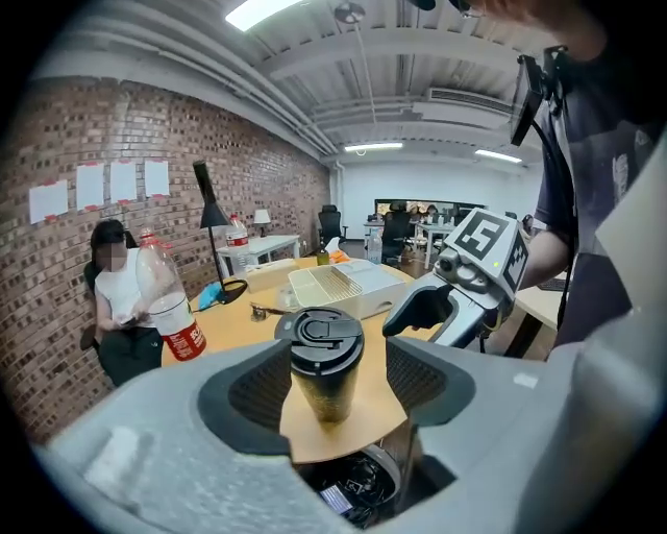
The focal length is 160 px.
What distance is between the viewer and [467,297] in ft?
0.465

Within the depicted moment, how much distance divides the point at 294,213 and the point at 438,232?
8.412 ft

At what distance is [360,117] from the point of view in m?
2.090

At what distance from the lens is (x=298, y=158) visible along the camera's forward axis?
273.2cm

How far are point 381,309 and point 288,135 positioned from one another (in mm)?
3088

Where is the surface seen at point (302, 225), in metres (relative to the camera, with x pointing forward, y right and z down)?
(3.160, -0.671, -0.767)

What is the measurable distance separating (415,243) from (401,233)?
5.503 ft

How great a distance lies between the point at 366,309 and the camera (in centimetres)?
42.8

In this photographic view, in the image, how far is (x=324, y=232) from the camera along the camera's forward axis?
134.07 inches

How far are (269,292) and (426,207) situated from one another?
454.5 centimetres

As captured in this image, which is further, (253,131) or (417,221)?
(417,221)

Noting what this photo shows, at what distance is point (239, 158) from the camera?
1493 millimetres

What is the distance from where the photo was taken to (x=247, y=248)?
2.380 ft

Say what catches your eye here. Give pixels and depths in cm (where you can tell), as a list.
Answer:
- seated person (117, 302)
- cup (326, 381): 12.2 cm

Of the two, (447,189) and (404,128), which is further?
(447,189)

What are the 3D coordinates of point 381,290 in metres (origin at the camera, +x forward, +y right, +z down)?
(0.433, 0.132, 0.078)

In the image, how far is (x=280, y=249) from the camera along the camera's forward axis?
2.538 m
